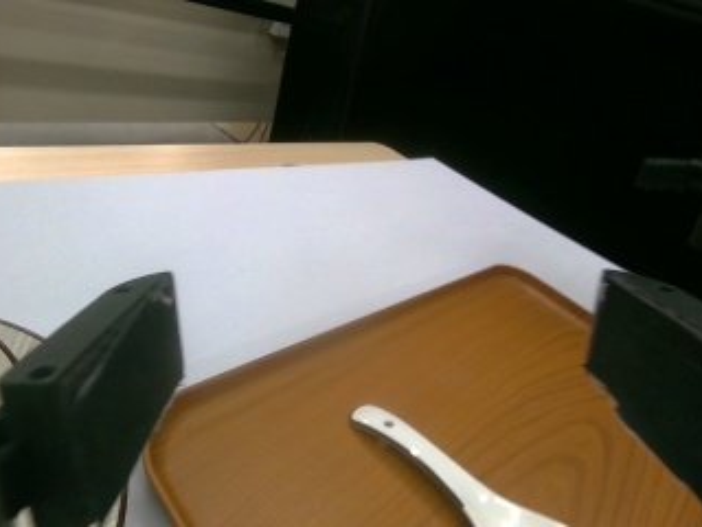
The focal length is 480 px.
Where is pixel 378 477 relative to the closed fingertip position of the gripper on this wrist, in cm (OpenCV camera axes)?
(0.7, 9.4, 11.2)

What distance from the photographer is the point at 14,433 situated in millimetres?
59

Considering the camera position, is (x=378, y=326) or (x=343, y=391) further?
(x=378, y=326)

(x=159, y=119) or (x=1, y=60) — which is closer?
(x=1, y=60)

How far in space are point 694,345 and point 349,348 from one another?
0.779 feet

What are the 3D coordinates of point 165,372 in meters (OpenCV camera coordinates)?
(-0.035, 0.020, 0.088)

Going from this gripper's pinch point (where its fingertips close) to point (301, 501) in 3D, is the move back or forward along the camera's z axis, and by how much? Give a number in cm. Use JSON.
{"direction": "forward", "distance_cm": 8.9}

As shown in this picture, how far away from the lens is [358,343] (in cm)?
30.3

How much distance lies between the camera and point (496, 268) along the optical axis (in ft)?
1.457

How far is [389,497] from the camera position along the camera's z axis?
0.219 meters

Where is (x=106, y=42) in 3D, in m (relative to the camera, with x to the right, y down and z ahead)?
(-0.684, -0.617, 1.304)

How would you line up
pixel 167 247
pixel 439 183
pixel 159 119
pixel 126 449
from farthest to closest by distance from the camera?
pixel 159 119
pixel 439 183
pixel 167 247
pixel 126 449

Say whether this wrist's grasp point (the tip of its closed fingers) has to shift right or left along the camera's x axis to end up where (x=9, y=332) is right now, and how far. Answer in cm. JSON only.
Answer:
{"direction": "left", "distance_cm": 11.4}

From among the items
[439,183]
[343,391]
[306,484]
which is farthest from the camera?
[439,183]

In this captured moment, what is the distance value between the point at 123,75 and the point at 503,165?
1.123m

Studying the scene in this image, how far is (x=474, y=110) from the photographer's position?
51.34 inches

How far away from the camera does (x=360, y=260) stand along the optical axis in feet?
1.312

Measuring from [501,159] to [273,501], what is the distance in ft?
4.007

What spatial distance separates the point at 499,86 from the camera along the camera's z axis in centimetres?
125.0

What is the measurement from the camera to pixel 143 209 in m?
0.357

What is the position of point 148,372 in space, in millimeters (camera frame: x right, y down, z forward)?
(-35, 19, 81)

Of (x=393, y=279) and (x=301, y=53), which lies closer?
(x=393, y=279)

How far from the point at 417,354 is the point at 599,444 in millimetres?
124

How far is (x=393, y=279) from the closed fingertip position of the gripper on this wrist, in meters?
0.278

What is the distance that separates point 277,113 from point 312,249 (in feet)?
3.776

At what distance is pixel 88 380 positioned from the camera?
64mm

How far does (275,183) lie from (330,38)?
1.055m
